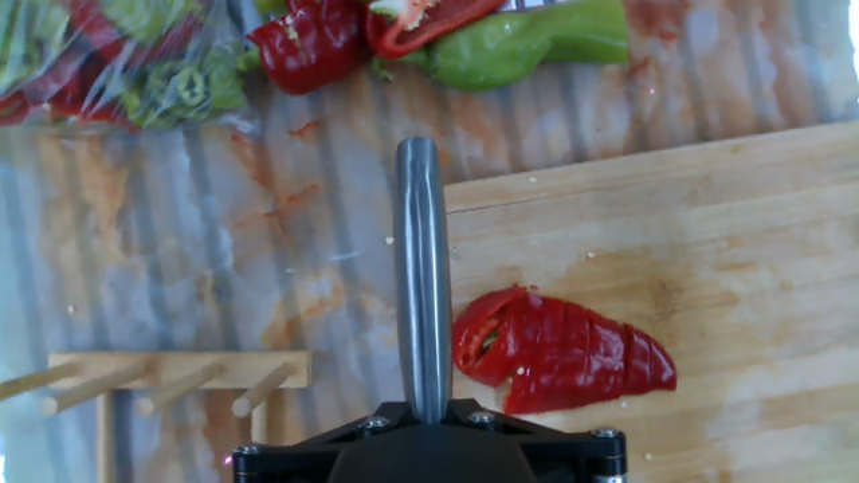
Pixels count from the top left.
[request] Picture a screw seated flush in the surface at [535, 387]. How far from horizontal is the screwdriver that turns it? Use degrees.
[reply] 75
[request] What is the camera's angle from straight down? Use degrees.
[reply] 2
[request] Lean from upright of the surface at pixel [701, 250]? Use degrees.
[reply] 90
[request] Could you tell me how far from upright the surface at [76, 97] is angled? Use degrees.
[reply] 54
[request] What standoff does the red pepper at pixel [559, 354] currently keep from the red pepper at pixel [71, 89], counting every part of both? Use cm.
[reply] 22
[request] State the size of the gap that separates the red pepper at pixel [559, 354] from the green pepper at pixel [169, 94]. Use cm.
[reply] 19
